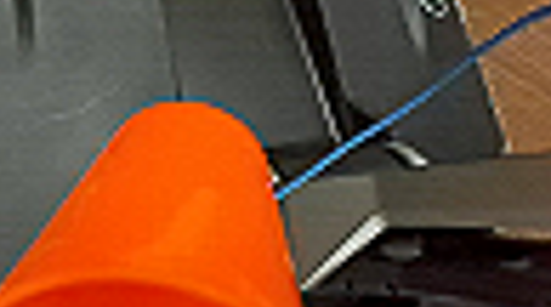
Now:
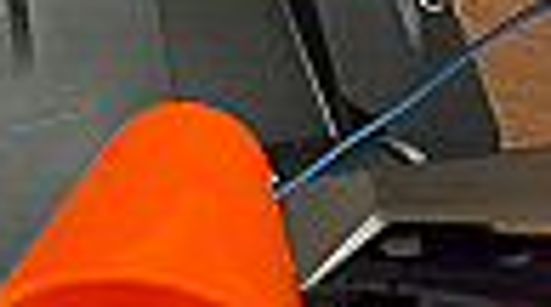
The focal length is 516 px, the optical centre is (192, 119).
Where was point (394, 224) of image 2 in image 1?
on the gripper
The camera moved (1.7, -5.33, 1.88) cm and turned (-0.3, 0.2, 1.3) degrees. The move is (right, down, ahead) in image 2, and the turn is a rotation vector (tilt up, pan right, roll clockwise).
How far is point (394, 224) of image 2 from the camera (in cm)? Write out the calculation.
In image 1: it moves with the camera, so can't triangulate
Estimated depth ≈ 29.5 cm
